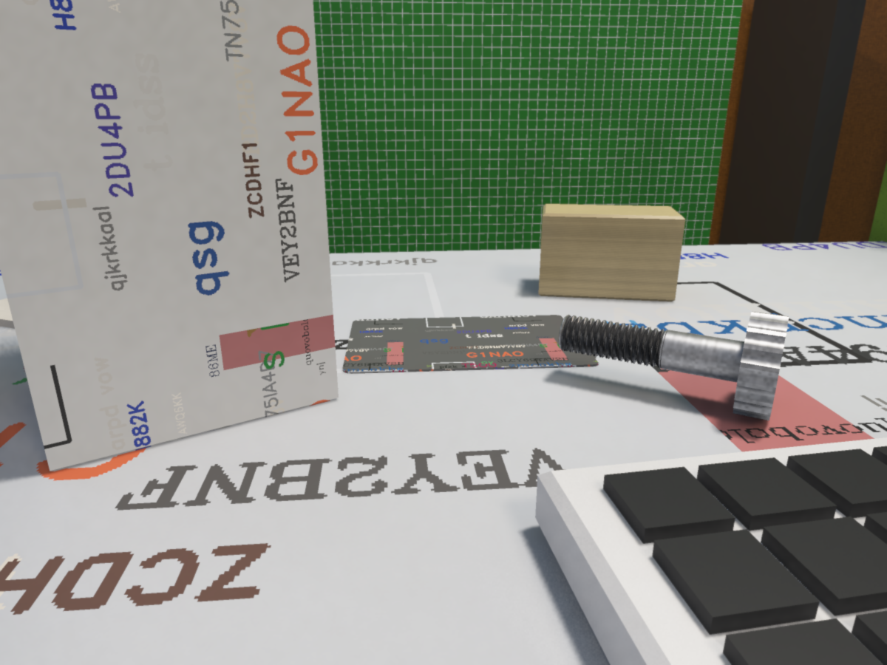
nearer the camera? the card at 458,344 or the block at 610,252 card
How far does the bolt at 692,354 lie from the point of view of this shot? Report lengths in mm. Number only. 174
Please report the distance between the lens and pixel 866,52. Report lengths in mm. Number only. 2438
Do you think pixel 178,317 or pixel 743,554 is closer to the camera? pixel 743,554
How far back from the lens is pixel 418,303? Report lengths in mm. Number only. 277
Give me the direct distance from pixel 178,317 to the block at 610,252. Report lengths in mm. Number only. 187
